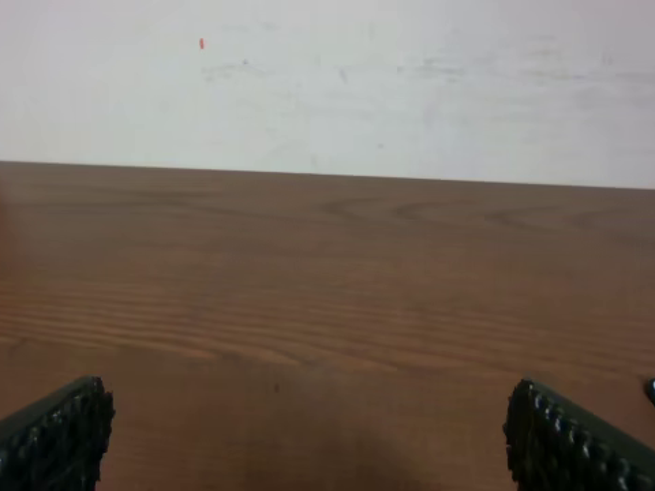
Operator: I need to know which is nearer the camera, the surface at (x=625, y=385) or the surface at (x=156, y=71). Tell me briefly.
Robot: The surface at (x=625, y=385), by the look of it.
Operator: camera distance: the surface at (x=594, y=329) less than the surface at (x=221, y=96)? Answer yes or no.
Robot: Yes
Operator: What's the range from the camera to the surface at (x=179, y=413)? Answer in a sentence.
Robot: I'd say 11.1 inches.
